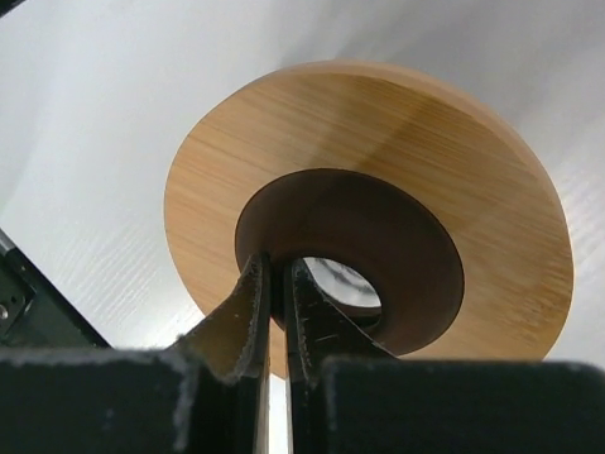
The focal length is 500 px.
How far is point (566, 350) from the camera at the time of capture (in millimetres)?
282

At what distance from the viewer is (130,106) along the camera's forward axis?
1.093 ft

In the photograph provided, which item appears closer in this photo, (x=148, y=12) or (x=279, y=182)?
(x=279, y=182)

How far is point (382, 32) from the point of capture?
267 mm

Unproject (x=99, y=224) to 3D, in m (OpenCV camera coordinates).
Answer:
(-0.156, -0.002, 0.373)

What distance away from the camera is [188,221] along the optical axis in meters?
0.161

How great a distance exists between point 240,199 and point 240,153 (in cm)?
1.5

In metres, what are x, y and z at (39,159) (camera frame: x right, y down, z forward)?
(-0.206, -0.052, 0.375)

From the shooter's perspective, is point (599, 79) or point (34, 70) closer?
point (599, 79)

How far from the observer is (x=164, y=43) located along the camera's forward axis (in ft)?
1.021

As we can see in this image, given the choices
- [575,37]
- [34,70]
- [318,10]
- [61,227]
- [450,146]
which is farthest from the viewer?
[61,227]

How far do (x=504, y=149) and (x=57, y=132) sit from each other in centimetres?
34.1

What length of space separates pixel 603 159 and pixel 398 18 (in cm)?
12.7

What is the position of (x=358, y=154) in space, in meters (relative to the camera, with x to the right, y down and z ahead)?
(0.014, -0.019, 0.129)

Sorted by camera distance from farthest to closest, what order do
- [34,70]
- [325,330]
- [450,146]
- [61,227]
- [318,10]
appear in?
1. [61,227]
2. [34,70]
3. [318,10]
4. [450,146]
5. [325,330]

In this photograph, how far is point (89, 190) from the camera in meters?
0.367

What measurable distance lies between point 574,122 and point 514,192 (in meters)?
0.158

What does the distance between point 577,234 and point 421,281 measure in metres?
0.171

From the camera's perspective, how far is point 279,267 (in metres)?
0.127

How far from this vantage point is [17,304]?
1.360 feet

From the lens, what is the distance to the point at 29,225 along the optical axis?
0.399 meters

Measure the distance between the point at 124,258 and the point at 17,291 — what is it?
0.116 m
